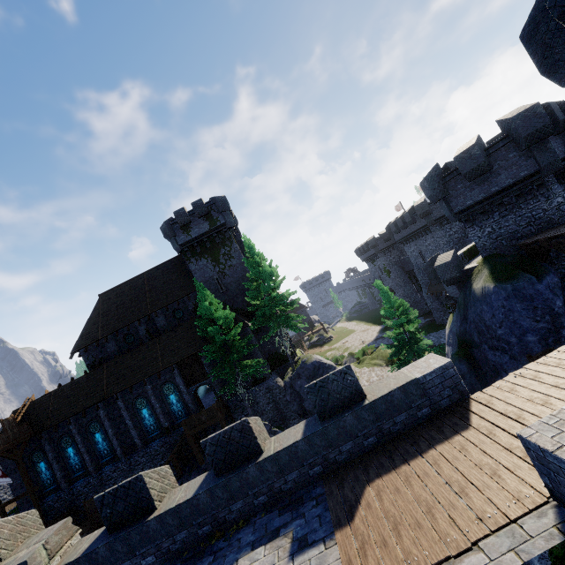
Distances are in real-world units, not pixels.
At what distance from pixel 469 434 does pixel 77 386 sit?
114ft

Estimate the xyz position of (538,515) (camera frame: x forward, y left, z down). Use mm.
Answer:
(3902, -3543, 3213)

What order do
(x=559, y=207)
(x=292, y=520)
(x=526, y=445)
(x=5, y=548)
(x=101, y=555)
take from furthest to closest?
(x=559, y=207) → (x=5, y=548) → (x=101, y=555) → (x=292, y=520) → (x=526, y=445)

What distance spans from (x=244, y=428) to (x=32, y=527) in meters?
6.90

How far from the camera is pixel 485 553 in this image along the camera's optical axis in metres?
3.80

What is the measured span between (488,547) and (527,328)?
15.0 m

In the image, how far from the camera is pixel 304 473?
690 cm

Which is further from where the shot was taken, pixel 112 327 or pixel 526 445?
pixel 112 327

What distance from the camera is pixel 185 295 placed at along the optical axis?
30.9 meters

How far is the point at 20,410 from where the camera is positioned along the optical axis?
28.5 m

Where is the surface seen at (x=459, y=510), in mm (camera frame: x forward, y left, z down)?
(4457, -2793, 3600)

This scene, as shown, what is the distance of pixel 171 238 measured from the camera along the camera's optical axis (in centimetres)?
3152

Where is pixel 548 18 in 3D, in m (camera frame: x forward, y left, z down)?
(6.55, -6.18, -6.11)

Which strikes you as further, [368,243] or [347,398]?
[368,243]

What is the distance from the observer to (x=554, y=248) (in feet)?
47.6

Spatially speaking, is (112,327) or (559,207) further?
(112,327)

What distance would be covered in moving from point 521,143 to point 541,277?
7.20 metres

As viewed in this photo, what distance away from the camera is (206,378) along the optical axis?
91.3 feet

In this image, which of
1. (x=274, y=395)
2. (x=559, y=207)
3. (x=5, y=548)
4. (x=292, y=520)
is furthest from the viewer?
(x=274, y=395)

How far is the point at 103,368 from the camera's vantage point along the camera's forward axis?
96.0ft

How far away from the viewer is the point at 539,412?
5.51 metres

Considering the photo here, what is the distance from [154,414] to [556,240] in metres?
33.3

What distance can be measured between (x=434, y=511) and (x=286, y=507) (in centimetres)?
340
